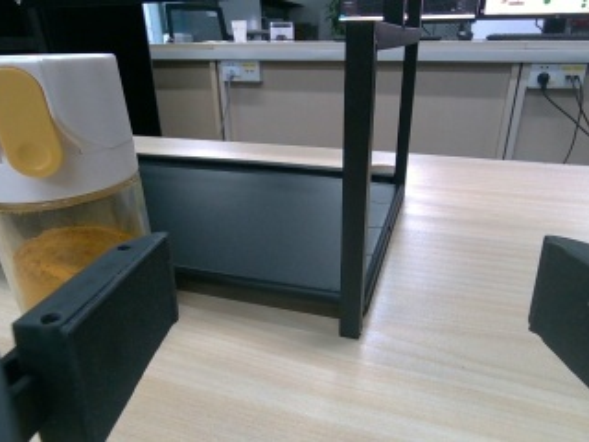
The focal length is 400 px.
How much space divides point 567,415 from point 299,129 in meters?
1.474

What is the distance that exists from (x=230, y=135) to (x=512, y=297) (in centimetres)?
152.5

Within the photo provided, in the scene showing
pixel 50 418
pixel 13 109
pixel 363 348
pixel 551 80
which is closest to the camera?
pixel 50 418

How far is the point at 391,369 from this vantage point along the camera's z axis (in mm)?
197

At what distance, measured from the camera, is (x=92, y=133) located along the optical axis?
0.543 ft

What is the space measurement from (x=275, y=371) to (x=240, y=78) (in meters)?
1.494

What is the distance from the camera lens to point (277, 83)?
1.521 metres

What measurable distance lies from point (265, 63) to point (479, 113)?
78.5 centimetres

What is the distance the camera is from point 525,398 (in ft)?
0.579

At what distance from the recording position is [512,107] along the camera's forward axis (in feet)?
4.212

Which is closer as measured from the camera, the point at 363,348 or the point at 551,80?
the point at 363,348

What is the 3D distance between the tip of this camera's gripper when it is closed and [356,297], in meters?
0.105

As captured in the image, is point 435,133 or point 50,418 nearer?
point 50,418

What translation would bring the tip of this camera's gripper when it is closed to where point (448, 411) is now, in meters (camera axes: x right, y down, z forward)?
(0.053, 0.077, 0.060)

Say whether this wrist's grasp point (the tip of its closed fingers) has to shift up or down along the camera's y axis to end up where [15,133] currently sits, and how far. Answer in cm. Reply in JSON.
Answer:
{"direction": "up", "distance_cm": 3.8}

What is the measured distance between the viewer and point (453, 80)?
4.327 ft

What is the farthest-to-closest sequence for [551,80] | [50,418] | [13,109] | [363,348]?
[551,80], [363,348], [13,109], [50,418]

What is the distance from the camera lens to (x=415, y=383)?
0.615ft

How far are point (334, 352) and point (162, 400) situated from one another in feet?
0.280

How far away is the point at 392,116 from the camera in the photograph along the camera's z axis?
145.8cm

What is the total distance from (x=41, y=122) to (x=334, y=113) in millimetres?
1421

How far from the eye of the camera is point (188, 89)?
1.607 metres

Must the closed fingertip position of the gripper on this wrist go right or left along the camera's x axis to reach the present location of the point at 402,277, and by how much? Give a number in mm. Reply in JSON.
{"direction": "right", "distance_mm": 60}

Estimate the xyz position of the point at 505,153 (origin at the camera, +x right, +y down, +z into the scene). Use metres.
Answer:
(0.736, -0.234, 1.357)

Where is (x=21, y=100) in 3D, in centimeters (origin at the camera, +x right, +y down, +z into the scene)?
(-9.5, -4.2, 14.4)

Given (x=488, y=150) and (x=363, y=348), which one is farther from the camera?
(x=488, y=150)

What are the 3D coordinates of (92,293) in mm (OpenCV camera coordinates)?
(-32, 12, 66)
